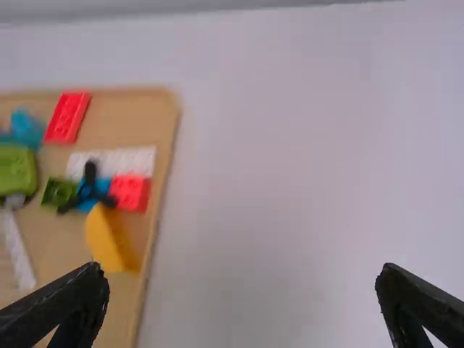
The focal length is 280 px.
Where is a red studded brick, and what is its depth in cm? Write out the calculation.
Pixel: (67, 118)
Edges: (54, 112), (82, 123)
Size in pixels = √((82 − 54)² + (123 − 112)²) = 30 px
True size ≈ 3.5 cm
Depth = focal length × true size ÷ size in pixels = 280 × 3.5 ÷ 30 = 32.7 cm
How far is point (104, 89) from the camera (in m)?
0.33
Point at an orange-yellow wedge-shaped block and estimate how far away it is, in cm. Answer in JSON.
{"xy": [112, 240], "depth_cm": 22.8}
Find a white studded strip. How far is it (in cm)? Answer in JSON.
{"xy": [124, 162], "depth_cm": 27.8}
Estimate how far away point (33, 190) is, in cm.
28.3
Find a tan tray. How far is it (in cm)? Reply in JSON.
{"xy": [148, 117], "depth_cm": 30.4}
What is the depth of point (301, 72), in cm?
29.7
